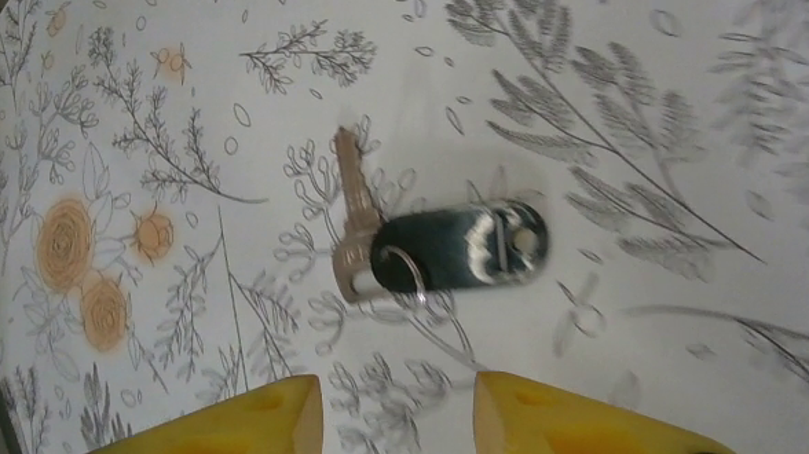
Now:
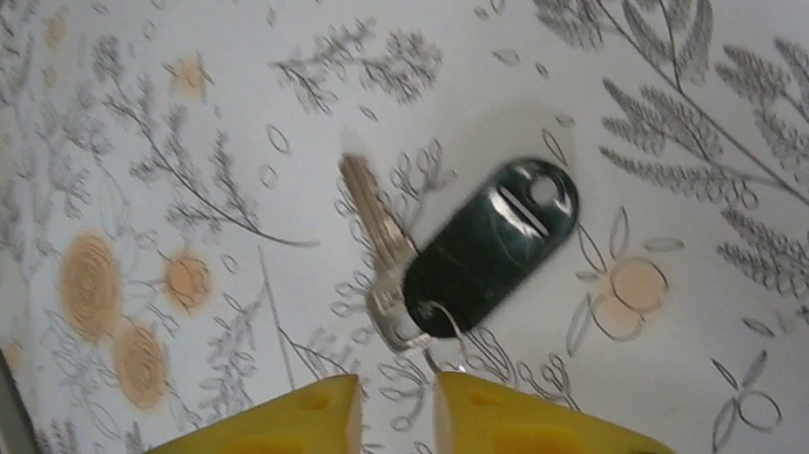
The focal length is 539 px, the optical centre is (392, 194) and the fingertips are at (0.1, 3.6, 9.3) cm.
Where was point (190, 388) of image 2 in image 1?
[148, 330]
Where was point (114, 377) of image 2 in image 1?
[79, 324]
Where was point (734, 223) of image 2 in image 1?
[577, 177]
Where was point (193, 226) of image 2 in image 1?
[163, 188]
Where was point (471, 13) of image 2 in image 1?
[400, 17]
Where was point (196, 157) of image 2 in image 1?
[171, 130]
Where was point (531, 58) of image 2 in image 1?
[442, 53]
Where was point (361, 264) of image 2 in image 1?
[301, 217]
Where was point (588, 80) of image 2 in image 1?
[482, 70]
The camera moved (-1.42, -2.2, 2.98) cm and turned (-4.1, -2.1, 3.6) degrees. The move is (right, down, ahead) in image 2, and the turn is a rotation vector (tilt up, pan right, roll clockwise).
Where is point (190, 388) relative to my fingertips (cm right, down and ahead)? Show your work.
In image 1: (148, 330)
Lens distortion: small
Corrected for the turn = (148, 330) rotated by (4.1, 2.1, -3.6) degrees = (183, 302)
Disparity in y = 302 - 388 = -86 px
Pixels from centre = 302 - 194 = 108 px
Depth = (focal length · move down - pixels from centre · move ahead) / disparity = (539 · (-2.2) - 108 · 2.98) / (-86) = (-1185.8 - 321.84) / (-86) = -1507.64 / (-86) = 17.5 cm
Right of the camera = (x - centre x) · depth / focal length = (190 - 392) · 17.5 / 539 = -6.6 cm
Down from the camera = (y - centre y) · depth / focal length = (388 - 194) · 17.5 / 539 = 6.3 cm
Offset = (right, down, depth) - fingertips = (-6.6, 6.3, 17.5) - (0.1, 3.6, 9.3) = (-6.7, 2.7, 8.2) cm
Between the fingers? no
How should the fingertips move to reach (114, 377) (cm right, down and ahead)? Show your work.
In image 1: (79, 324)
Lens distortion: small
Corrected for the turn = (79, 324) rotated by (4.1, 2.1, -3.6) degrees = (117, 300)
Disparity in y = 300 - 377 = -77 px
Pixels from centre = 300 - 194 = 106 px
Depth = (focal length · move down - pixels from centre · move ahead) / disparity = (539 · (-2.2) - 106 · 2.98) / (-77) = (-1185.8 - 315.88) / (-77) = -1501.68 / (-77) = 19.5 cm
Right of the camera = (x - centre x) · depth / focal length = (114 - 392) · 19.5 / 539 = -10.1 cm
Down from the camera = (y - centre y) · depth / focal length = (377 - 194) · 19.5 / 539 = 6.6 cm
Offset = (right, down, depth) - fingertips = (-10.1, 6.6, 19.5) - (0.1, 3.6, 9.3) = (-10.2, 3.0, 10.2) cm
Between the fingers? no
